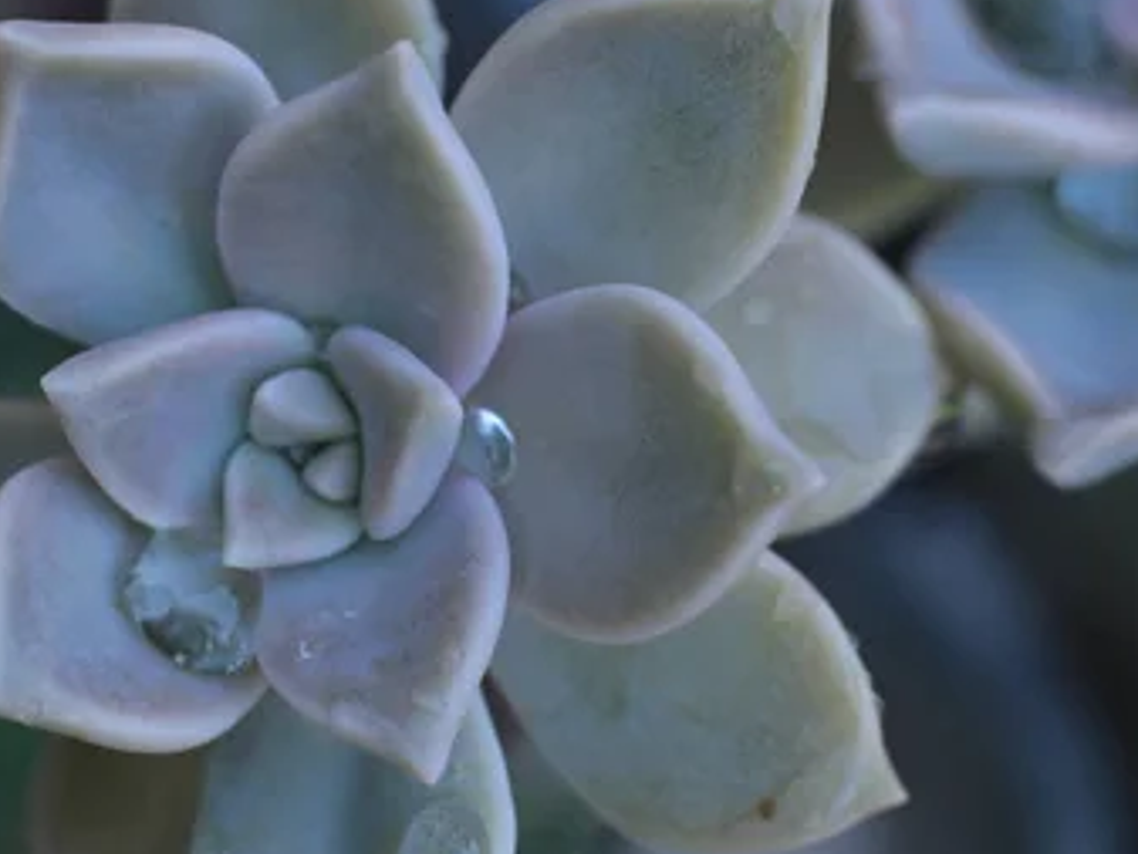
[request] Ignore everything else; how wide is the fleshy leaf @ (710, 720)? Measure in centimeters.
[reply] Around 1.9 centimeters
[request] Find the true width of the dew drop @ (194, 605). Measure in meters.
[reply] Around 0.007 meters
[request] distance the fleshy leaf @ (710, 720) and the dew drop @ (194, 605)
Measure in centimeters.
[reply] Around 3.3 centimeters
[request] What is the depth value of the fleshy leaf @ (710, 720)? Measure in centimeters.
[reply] Around 22.2 centimeters
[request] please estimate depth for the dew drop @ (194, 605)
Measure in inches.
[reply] Around 8.8 inches
